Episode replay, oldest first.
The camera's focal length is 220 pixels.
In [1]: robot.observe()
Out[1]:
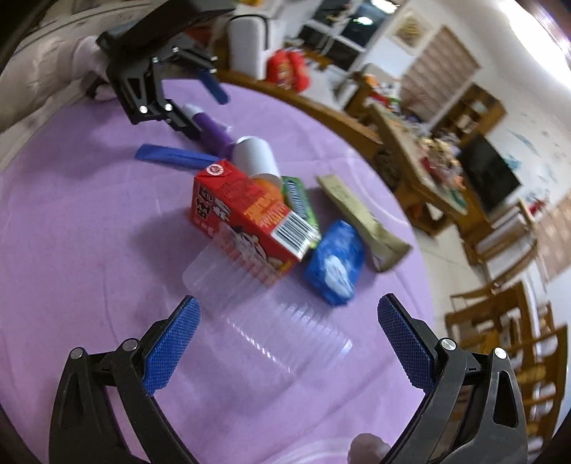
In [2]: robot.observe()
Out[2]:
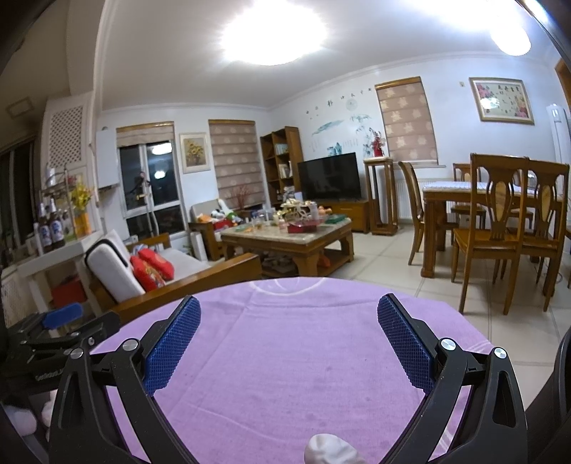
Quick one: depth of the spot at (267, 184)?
about 452.3 centimetres
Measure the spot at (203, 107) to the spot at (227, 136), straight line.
about 77.1 centimetres
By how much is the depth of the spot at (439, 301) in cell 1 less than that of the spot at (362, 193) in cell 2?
183.2 centimetres
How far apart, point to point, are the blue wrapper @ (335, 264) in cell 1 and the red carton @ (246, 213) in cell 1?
about 8.5 centimetres
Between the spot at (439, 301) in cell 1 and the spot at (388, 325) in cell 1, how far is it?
about 180.7 centimetres
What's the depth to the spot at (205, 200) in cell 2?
about 364.6 centimetres
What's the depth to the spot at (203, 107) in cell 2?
about 338.1 centimetres
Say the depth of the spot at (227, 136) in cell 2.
about 380.5 centimetres
